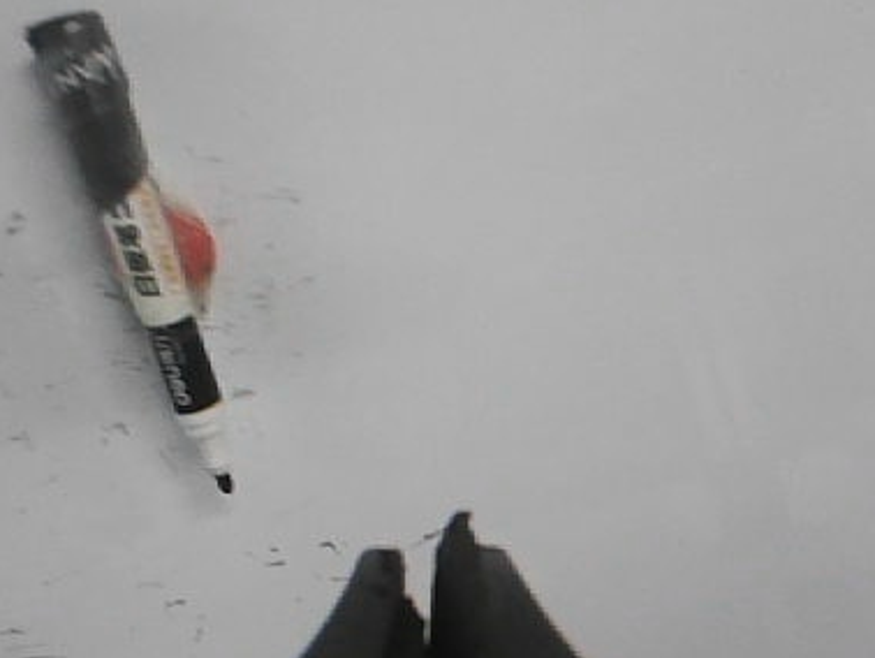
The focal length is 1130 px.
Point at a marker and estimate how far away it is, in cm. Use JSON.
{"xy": [79, 68], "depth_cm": 28.6}
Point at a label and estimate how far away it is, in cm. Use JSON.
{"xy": [142, 242], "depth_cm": 30.7}
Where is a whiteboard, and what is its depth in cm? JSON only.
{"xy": [697, 225], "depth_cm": 36.0}
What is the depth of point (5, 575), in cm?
36.5
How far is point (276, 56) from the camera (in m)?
0.320
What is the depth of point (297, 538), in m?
0.378
